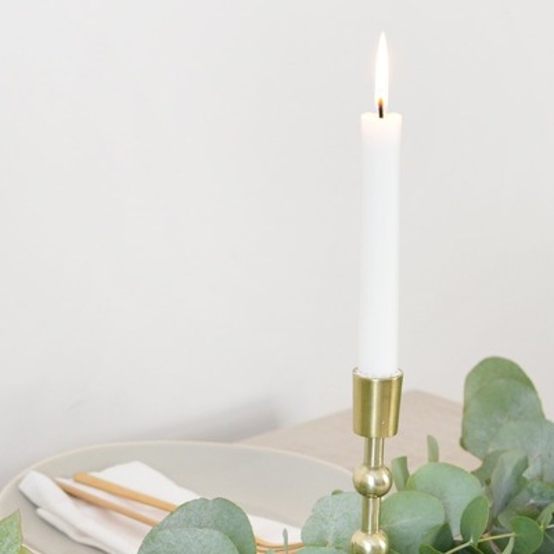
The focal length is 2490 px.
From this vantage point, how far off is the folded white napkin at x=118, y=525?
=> 1.69 m, roughly.
